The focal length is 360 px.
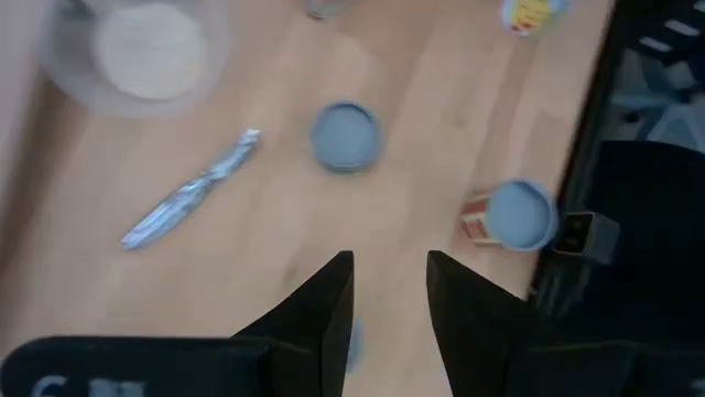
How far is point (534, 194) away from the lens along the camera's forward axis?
320 mm

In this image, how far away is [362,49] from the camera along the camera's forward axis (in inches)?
14.85

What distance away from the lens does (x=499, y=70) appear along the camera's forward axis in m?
0.391

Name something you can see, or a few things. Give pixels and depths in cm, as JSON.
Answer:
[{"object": "bowl", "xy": [149, 50], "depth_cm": 34.1}, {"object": "spoon", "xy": [194, 204], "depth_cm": 34.0}, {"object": "red-labelled can", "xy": [519, 213], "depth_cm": 32.0}]

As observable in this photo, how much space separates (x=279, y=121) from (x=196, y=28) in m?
0.121

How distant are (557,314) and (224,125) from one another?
379 mm

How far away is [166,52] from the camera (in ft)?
1.125

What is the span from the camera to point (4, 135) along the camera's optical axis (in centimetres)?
28.8

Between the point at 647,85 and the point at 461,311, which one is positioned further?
the point at 647,85

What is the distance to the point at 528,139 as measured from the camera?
1.264ft

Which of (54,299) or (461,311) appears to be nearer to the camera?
(461,311)

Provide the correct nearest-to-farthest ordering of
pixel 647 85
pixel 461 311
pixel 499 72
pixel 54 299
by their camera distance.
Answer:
pixel 461 311, pixel 54 299, pixel 499 72, pixel 647 85

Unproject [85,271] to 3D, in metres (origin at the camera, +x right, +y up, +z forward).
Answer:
(-0.249, -0.064, 0.325)

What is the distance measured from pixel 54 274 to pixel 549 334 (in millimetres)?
407

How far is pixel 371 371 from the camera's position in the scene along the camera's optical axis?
13.43 inches

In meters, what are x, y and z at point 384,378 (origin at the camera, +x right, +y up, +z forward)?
(0.028, -0.170, 0.342)

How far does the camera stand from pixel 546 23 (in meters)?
0.379

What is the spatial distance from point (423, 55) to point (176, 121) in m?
0.264
